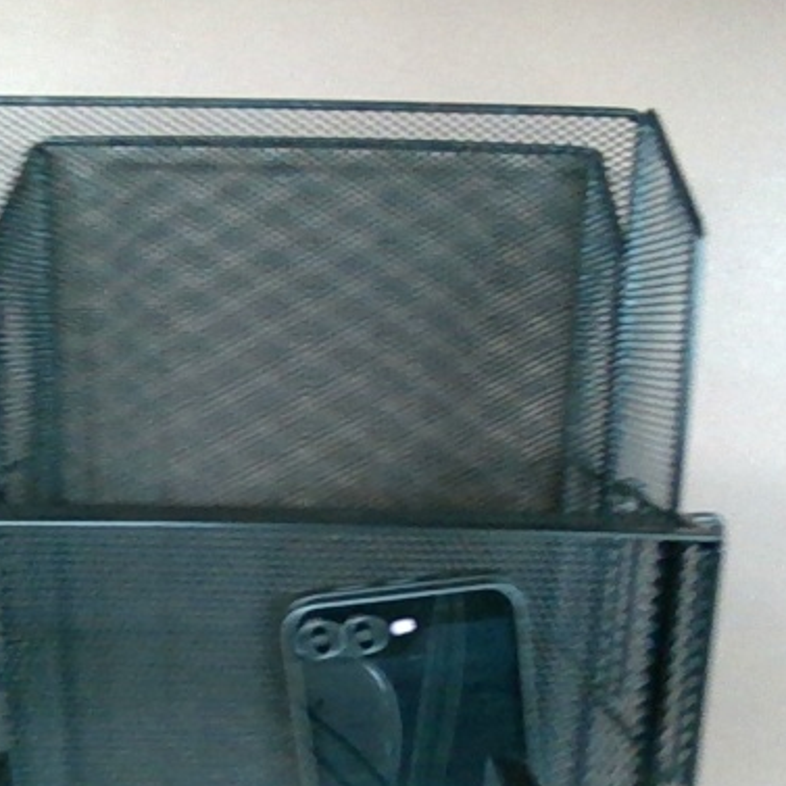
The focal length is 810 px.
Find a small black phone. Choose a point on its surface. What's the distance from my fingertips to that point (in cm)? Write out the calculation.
Where the fingertips would meet: at (256, 778), depth ≈ 16.4 cm
Small black phone: at (409, 678), depth ≈ 24.8 cm
Ahead = object depth − fingertip depth = 24.8 − 16.4 = 8.4 cm
Right of the fingertips ≈ 4.2 cm
Down from the fingertips ≈ 0.0 cm
Distance = √(ahead² + right² + down²) = √(8.4² + 4.2² + 0.0²) = 9.4 cm
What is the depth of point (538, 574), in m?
0.370
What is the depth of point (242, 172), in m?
0.351
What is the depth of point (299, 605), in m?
0.250
